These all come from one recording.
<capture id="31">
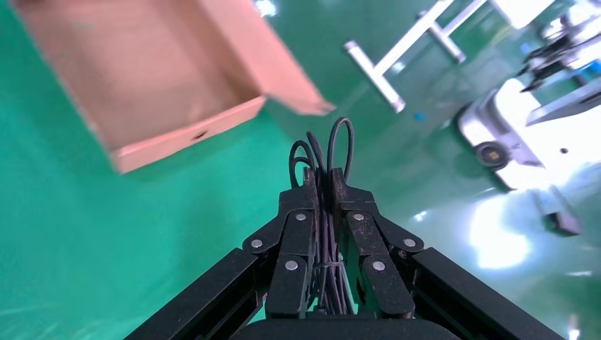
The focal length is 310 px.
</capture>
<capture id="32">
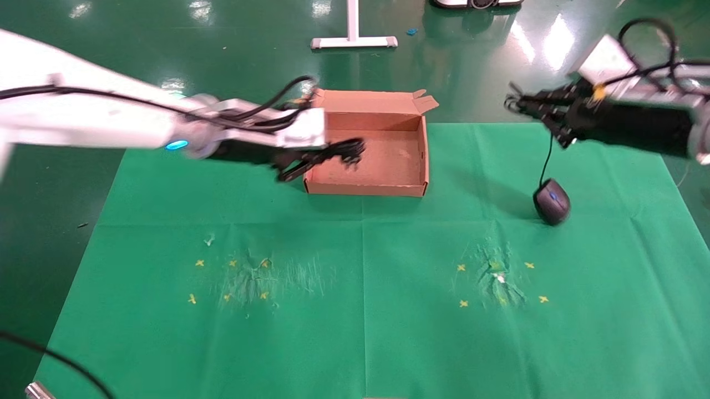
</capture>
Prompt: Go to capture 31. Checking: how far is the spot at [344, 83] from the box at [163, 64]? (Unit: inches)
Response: 52.6

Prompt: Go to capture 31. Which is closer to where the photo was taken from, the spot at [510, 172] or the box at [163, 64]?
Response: box at [163, 64]

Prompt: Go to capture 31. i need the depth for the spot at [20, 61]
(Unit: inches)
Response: 12.6

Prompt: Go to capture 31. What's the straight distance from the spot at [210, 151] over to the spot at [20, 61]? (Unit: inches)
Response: 8.3

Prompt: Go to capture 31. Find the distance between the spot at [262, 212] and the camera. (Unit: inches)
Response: 14.7

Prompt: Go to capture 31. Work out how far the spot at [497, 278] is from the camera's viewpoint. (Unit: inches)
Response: 59.9

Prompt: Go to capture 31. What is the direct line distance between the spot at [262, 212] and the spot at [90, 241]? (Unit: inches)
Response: 6.9

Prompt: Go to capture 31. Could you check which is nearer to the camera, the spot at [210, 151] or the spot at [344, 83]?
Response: spot at [210, 151]

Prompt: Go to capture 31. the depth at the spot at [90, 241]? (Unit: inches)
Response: 11.2

